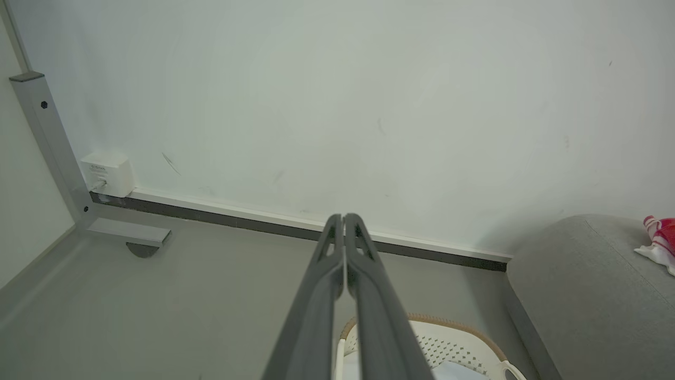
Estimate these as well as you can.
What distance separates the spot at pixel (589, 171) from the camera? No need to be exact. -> 24 inches
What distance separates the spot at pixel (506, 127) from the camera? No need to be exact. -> 22 inches
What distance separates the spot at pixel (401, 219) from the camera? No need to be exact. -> 28 inches
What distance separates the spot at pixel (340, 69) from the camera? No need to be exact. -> 19 inches
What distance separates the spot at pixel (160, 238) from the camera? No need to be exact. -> 22 inches
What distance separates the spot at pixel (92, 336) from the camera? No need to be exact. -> 17 inches
